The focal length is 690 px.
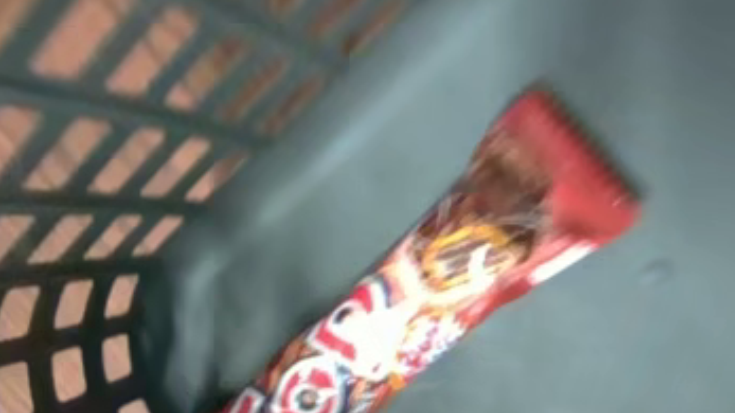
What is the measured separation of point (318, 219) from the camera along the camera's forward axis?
25.4cm

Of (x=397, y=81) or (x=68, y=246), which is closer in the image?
(x=68, y=246)

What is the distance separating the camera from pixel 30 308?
217 millimetres

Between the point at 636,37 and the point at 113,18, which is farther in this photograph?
the point at 636,37

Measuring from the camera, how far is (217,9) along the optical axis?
0.538 ft

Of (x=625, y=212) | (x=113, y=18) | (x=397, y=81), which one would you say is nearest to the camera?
(x=113, y=18)

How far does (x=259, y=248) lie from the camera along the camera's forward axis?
261 millimetres

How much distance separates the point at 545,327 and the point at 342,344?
68 mm

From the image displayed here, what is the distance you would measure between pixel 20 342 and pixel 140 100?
101mm

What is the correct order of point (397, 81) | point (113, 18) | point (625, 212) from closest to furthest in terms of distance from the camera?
point (113, 18)
point (625, 212)
point (397, 81)

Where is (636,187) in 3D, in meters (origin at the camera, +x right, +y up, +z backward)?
(0.084, 0.006, -0.219)

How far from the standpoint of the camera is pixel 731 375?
21.1cm

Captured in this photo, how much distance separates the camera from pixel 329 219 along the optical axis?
0.252m

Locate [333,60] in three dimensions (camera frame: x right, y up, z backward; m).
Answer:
(-0.011, 0.046, -0.223)

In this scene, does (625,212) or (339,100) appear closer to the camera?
(625,212)

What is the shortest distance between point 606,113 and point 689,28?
34mm

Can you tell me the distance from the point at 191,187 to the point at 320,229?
0.049m

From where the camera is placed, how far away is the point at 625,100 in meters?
0.220

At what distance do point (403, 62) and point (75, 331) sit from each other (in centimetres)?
14.8

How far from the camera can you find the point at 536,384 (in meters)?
0.231

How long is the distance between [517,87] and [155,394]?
17.9 cm

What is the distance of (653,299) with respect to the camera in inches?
8.58

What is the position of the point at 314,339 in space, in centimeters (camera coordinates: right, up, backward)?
(-1.8, -4.6, -23.2)
